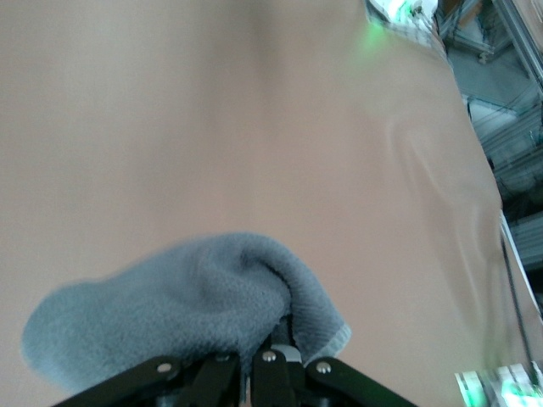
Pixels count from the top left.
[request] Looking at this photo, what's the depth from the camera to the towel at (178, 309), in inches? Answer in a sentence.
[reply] The depth of the towel at (178, 309) is 5.0in.
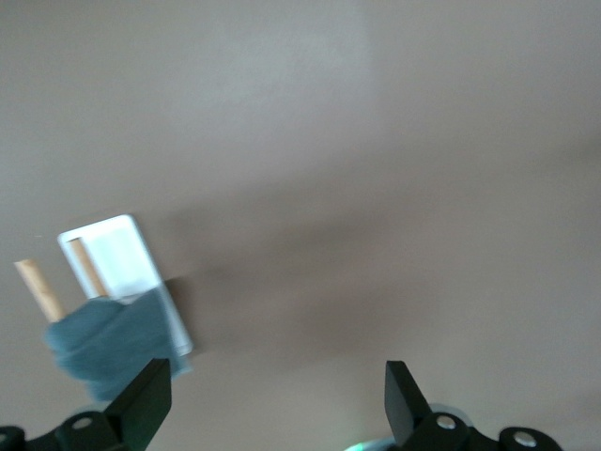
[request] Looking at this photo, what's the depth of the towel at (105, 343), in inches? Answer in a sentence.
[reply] The depth of the towel at (105, 343) is 18.0in.
